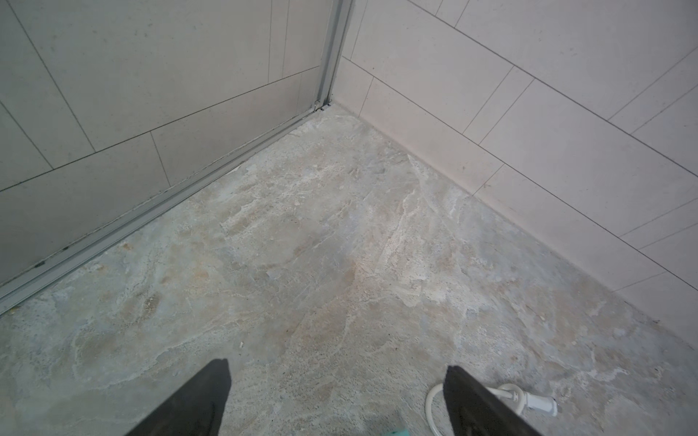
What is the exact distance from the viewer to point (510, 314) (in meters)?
0.368

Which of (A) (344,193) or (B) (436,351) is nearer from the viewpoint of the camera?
(B) (436,351)

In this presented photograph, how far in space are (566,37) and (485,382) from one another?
0.459 metres

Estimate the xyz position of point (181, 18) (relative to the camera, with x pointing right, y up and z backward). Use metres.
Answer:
(-0.169, 0.217, -0.264)

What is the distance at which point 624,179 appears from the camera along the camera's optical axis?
401 mm

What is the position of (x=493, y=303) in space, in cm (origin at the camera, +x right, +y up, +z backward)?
(23.9, -10.2, -37.1)

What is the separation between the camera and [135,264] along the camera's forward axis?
0.835 feet

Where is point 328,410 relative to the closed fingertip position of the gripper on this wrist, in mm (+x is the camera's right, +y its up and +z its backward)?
(-8, -111, -143)

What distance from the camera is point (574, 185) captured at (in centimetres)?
43.9

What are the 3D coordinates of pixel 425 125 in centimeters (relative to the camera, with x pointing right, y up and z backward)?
(18.7, 20.8, -51.2)

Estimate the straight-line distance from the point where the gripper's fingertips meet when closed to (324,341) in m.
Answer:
0.186

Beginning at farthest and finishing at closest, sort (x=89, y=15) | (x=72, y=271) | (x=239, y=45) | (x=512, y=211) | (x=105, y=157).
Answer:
(x=512, y=211) → (x=239, y=45) → (x=105, y=157) → (x=72, y=271) → (x=89, y=15)

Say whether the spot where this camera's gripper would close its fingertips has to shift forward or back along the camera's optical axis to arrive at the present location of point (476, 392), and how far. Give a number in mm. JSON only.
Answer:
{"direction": "back", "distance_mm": 19}

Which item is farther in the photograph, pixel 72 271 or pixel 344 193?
pixel 344 193

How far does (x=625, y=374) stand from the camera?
1.224 feet

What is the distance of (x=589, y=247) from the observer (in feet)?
1.578

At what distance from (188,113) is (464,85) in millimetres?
456

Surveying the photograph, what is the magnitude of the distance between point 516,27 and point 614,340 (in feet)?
1.635

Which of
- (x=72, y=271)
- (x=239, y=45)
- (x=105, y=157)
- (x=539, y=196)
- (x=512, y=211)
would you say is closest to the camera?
(x=72, y=271)

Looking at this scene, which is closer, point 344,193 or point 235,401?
point 235,401

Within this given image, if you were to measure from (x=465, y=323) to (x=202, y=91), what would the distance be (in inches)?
18.44

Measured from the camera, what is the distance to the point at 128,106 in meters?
0.266

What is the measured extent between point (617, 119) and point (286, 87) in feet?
1.782

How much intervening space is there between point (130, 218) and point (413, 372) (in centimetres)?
40.0

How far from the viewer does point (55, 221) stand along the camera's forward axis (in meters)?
0.263

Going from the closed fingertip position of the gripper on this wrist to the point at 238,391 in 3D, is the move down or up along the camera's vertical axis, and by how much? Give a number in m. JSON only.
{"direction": "down", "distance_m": 0.086}

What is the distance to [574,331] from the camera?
390 mm
